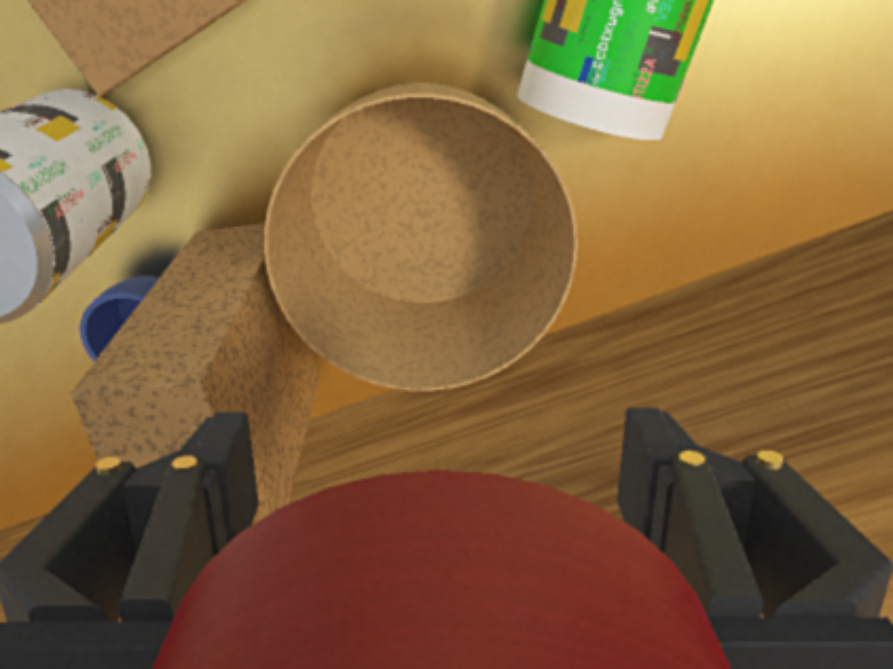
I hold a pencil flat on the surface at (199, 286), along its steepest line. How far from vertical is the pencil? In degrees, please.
0

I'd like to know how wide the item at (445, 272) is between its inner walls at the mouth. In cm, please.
12.5

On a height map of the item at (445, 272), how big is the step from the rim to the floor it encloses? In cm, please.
7.5

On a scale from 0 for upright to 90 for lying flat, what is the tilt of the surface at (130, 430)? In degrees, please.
90

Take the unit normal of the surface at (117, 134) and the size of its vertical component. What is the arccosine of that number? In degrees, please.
90

